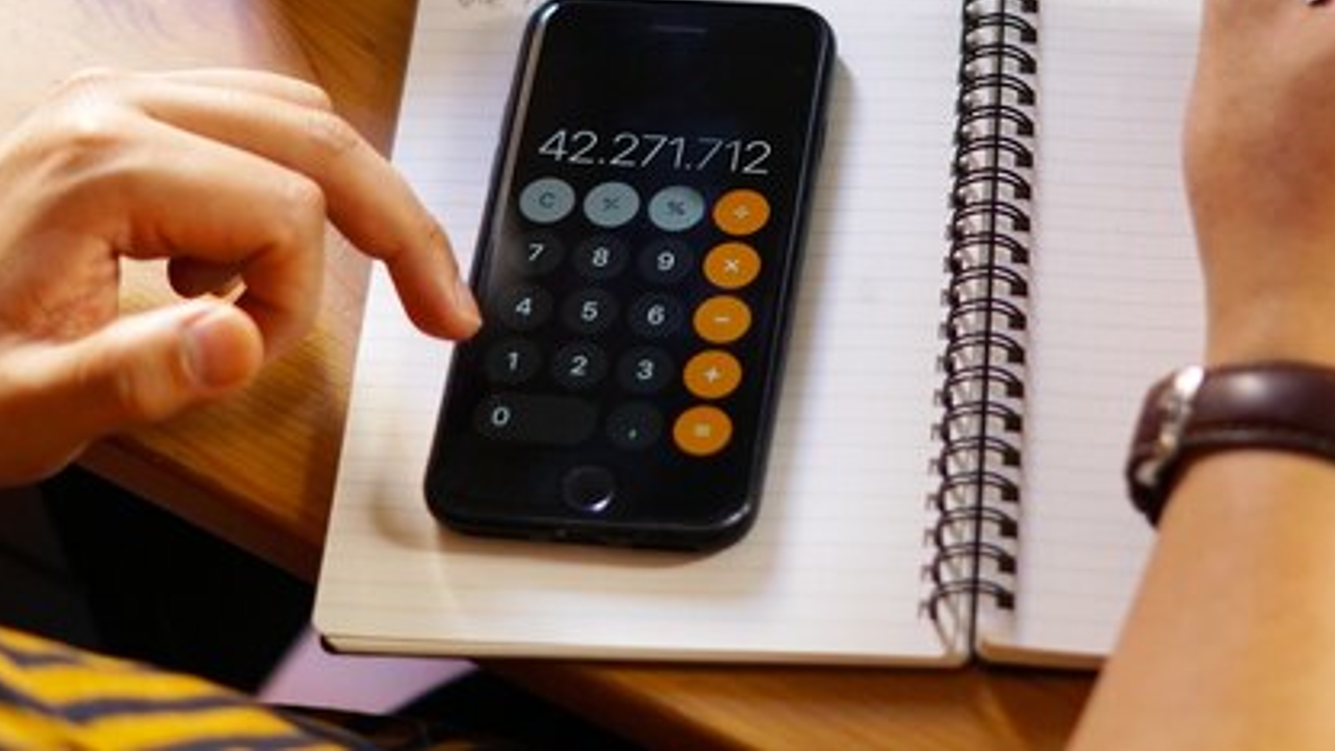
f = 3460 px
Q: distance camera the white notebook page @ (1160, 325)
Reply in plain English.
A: The z-distance from the camera to the white notebook page @ (1160, 325) is 763 millimeters.
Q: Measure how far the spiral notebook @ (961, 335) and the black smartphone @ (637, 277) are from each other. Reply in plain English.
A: Between the spiral notebook @ (961, 335) and the black smartphone @ (637, 277), the distance is 73 millimeters.
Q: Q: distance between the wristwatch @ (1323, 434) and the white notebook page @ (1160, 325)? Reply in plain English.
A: Straight-line distance, the wristwatch @ (1323, 434) to the white notebook page @ (1160, 325): 82 millimeters.
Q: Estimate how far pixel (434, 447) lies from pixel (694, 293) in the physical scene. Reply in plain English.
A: The straight-line distance between pixel (694, 293) and pixel (434, 447) is 66 millimeters.
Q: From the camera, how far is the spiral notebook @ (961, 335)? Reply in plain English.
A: Along the camera's viewing axis, the spiral notebook @ (961, 335) is 764 millimeters out.
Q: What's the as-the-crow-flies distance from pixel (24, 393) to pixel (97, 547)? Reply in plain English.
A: Going straight from pixel (24, 393) to pixel (97, 547) covers 260 millimeters.
